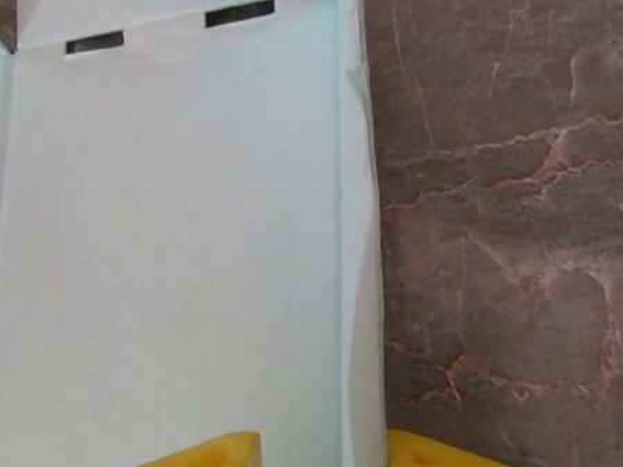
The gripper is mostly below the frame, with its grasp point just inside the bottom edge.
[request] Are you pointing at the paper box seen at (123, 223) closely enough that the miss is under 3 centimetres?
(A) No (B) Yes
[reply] A
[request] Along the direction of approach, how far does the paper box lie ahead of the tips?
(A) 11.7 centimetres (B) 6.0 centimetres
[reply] B
